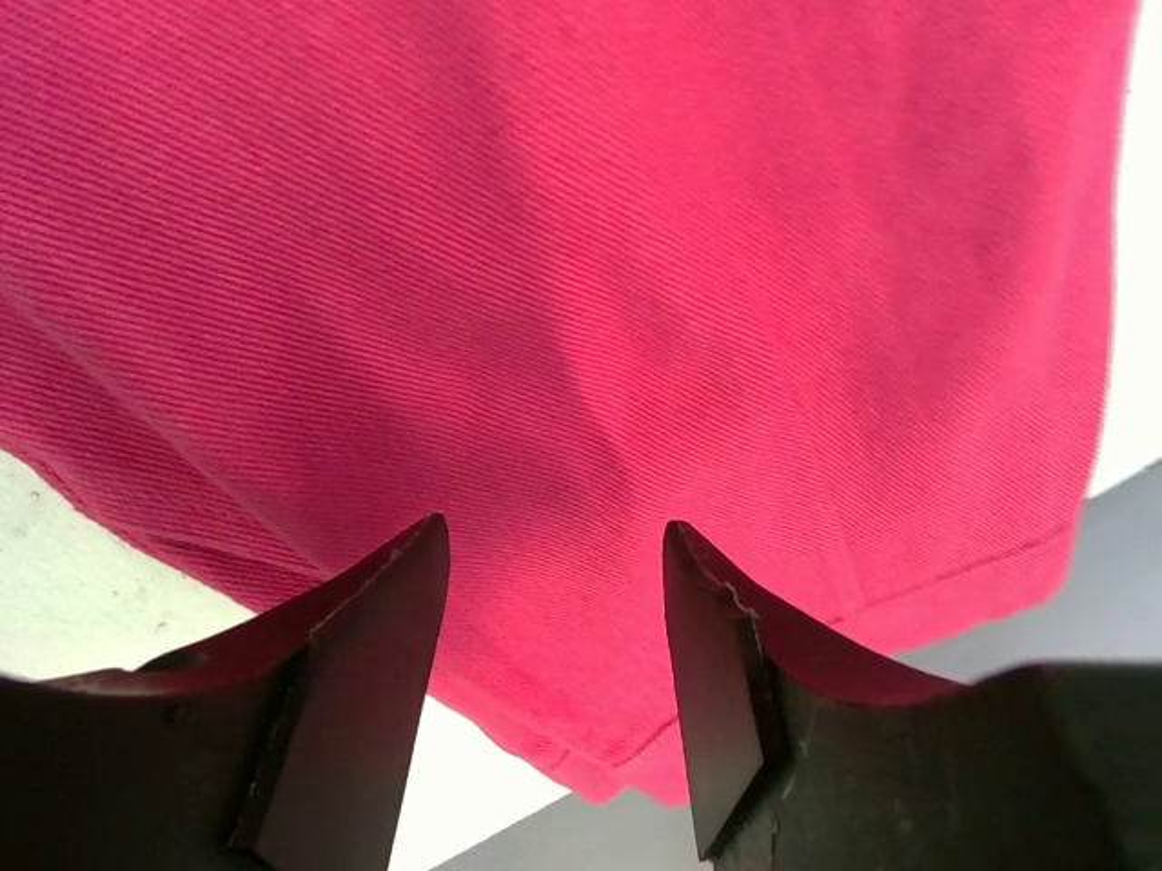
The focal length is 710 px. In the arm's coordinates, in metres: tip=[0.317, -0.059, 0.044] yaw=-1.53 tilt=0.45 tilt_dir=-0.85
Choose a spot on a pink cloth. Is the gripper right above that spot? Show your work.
Pink cloth: at (567, 276)
Going straight down, the gripper lands at: (520, 464)
Gap right in the image ≈ 0.013 m
Gap up in the image ≈ 0.045 m
Image right, in the arm's axes = (cos(yaw), sin(yaw)) = (cos(-1.53), sin(-1.53)) = (0.041, -0.999)
Image up, in the arm's axes = (-sin(yaw), cos(yaw)) = (0.999, 0.041)
Move = gap right × image right + gap up × image up = 0.013 × (0.041, -0.999) + 0.045 × (0.999, 0.041) = (0.045, -0.011) m
Target = tip + move = (0.317, -0.059) + (0.045, -0.011) = (0.362, -0.070) m
Length of the move = √(0.045² + (-0.011)²) = 0.046 m
Lined up (within 0.02 m)? 0.046 ≥ 0.02, so no
